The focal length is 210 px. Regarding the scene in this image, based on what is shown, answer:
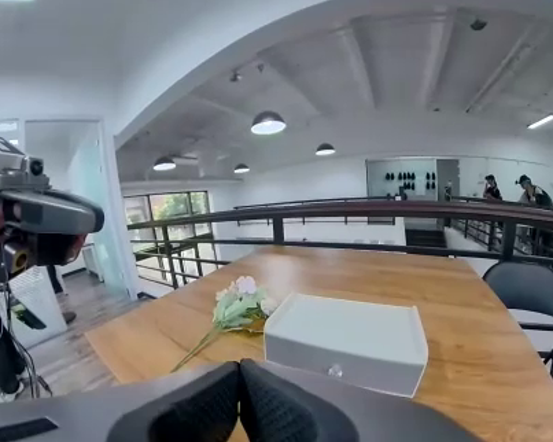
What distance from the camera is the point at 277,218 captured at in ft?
4.492

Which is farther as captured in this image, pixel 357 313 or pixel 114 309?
pixel 114 309

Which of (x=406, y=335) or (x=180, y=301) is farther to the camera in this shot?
(x=180, y=301)

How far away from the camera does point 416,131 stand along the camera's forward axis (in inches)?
225.84

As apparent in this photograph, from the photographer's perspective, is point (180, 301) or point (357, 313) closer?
point (357, 313)

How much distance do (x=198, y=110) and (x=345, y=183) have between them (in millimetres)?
4889

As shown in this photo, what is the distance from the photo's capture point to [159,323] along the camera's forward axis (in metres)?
0.440

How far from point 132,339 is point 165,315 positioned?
126 mm

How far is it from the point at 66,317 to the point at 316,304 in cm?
299.3

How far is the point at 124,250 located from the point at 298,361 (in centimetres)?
272.0

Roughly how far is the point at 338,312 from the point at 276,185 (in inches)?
298.82

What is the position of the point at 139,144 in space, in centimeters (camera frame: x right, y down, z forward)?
(-341.4, -210.6, 458.4)

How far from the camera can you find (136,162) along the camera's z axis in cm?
457.5

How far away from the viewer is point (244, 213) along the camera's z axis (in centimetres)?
148.0

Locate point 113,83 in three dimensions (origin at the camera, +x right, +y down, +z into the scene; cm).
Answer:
(-206.1, -198.6, 208.6)

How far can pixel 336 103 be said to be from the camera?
538.1cm

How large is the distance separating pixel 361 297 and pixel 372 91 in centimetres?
628.9

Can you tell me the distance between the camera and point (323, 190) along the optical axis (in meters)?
7.209

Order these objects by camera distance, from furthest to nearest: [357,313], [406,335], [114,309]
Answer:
[114,309]
[357,313]
[406,335]

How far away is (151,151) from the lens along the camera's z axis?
4856 millimetres

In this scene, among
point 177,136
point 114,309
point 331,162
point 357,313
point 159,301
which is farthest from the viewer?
point 331,162

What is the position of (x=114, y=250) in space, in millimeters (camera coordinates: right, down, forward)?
(-2089, 319, 2171)

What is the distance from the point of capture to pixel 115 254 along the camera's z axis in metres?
2.172
